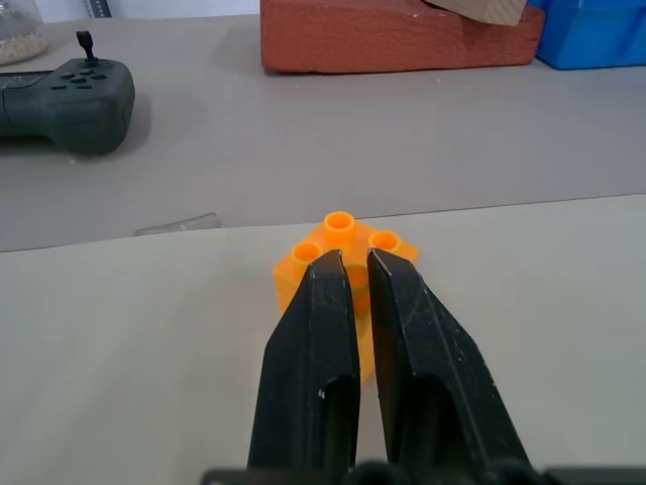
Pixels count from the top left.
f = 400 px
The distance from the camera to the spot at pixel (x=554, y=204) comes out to 7.9 inches.
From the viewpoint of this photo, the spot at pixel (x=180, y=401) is 4.9 inches away.
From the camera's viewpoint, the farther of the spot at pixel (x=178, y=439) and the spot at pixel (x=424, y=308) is the spot at pixel (x=178, y=439).
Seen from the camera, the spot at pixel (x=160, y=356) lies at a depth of 5.4 inches.
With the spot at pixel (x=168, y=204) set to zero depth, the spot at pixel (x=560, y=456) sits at -3.7 inches.
